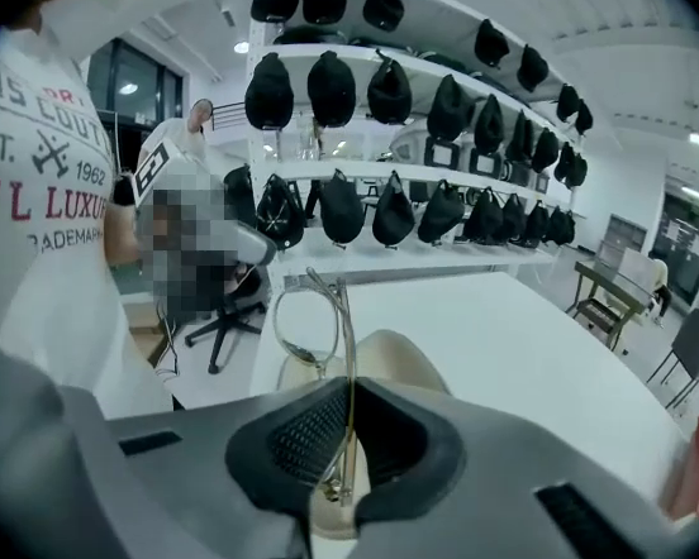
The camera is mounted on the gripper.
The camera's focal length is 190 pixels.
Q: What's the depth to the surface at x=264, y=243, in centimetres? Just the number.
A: 19
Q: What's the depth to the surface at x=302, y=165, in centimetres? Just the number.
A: 56
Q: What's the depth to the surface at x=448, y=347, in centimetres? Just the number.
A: 24
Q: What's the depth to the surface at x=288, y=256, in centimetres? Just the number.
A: 75
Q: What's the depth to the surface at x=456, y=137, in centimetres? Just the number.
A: 57
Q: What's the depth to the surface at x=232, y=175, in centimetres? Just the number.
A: 97
